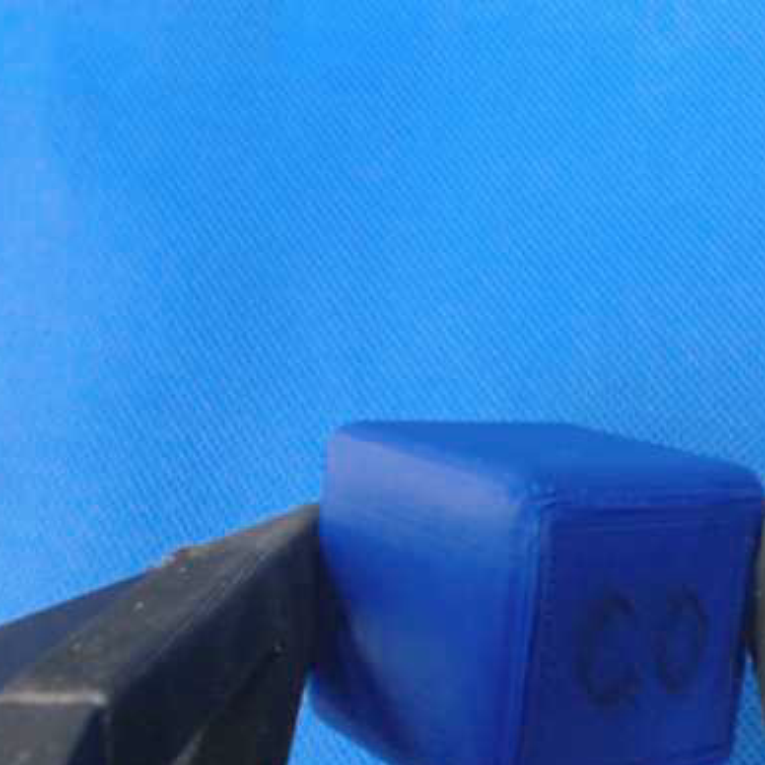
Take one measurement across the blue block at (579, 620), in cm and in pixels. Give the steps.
Physical size ≈ 4.5 cm
Edge pixels: (339, 606), (742, 631)
Apparent size = √((742 − 339)² + (631 − 606)²) = 404 px
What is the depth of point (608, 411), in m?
0.195
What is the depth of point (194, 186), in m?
0.210
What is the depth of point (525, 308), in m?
0.201
